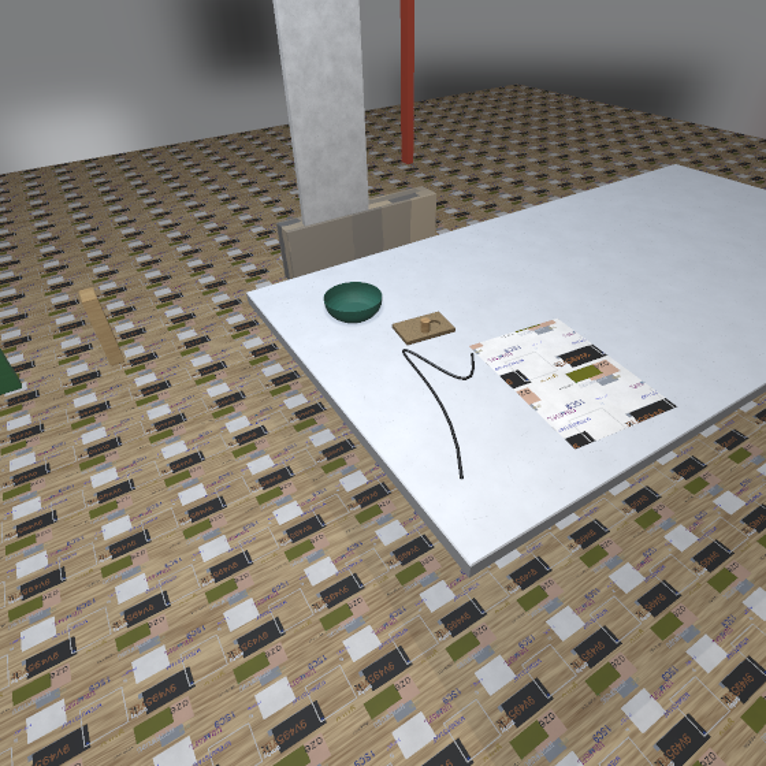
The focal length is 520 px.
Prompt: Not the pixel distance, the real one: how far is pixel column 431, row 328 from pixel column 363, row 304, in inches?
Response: Approximately 6.8 inches

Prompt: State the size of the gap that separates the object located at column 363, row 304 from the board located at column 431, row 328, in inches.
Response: Approximately 1.5 inches

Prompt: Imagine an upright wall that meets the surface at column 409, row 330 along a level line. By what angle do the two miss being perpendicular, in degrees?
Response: Approximately 1 degree

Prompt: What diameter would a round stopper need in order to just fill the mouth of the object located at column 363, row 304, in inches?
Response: Approximately 4.6 inches

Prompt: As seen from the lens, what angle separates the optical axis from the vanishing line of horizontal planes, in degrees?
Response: Approximately 40 degrees

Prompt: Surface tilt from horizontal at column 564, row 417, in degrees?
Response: Approximately 0 degrees

